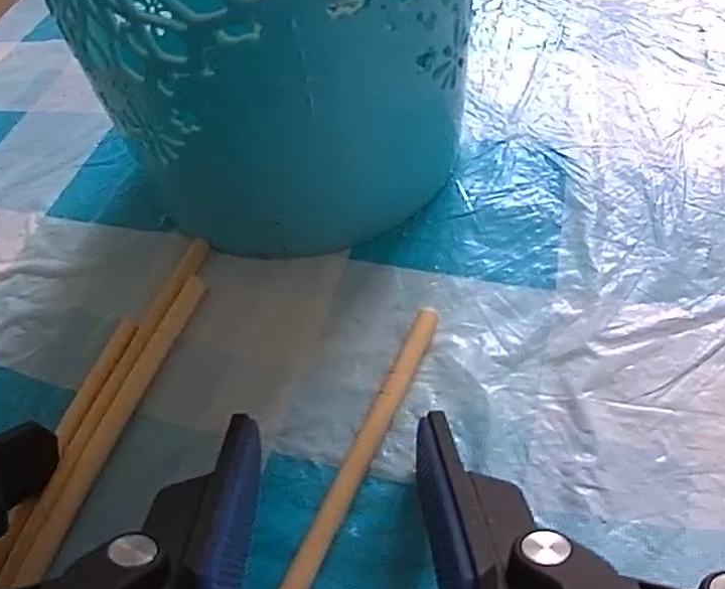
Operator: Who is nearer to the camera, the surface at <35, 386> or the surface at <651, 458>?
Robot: the surface at <651, 458>
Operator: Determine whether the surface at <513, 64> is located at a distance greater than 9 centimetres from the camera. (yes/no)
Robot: yes
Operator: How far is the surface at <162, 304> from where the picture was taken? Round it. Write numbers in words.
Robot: sixteen centimetres
